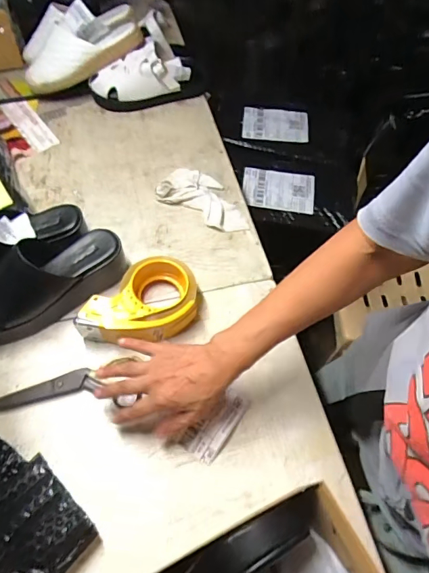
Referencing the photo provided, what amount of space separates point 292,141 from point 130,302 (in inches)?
24.32

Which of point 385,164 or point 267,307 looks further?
point 385,164

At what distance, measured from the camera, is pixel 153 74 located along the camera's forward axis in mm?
746

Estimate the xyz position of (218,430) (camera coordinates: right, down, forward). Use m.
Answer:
(0.005, 0.180, 0.507)

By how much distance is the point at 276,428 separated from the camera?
1.700 feet

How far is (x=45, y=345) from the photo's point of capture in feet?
1.83

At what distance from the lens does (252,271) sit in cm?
63.2

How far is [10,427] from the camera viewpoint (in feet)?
1.66

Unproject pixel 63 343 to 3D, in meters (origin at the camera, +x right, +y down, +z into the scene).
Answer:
(-0.211, 0.079, 0.559)

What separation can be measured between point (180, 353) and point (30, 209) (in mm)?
369

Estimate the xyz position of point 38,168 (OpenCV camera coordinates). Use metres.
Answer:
(-0.323, -0.215, 0.724)

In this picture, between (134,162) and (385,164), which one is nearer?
(134,162)

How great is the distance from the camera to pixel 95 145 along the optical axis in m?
0.75

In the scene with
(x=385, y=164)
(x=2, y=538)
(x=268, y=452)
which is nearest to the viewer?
(x=2, y=538)

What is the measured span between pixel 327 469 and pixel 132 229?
17.71 inches

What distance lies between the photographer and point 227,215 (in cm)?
67.2

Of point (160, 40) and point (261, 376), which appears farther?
point (160, 40)

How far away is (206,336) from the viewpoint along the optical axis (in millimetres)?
575

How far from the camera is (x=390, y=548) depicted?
1.763ft

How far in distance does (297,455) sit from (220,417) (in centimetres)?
10.3

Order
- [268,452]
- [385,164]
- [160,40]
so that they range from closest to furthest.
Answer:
[268,452], [160,40], [385,164]

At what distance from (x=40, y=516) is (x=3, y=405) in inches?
5.95

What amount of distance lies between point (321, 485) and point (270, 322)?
161mm
